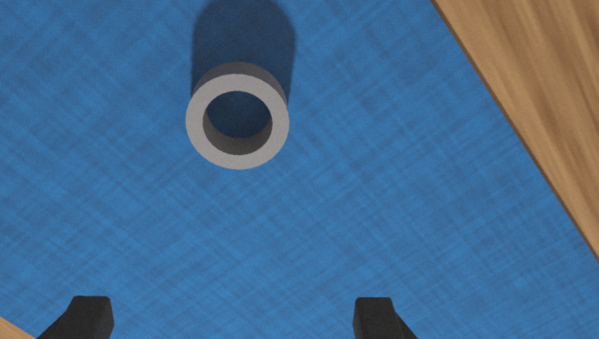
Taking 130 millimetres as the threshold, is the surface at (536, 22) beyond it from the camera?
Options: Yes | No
Yes
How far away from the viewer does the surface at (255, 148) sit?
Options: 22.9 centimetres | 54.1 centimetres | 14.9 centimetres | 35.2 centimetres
22.9 centimetres
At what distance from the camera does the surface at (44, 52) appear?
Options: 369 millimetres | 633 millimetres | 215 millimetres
215 millimetres
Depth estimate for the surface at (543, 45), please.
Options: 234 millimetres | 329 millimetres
234 millimetres
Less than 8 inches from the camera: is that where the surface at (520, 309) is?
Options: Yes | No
No
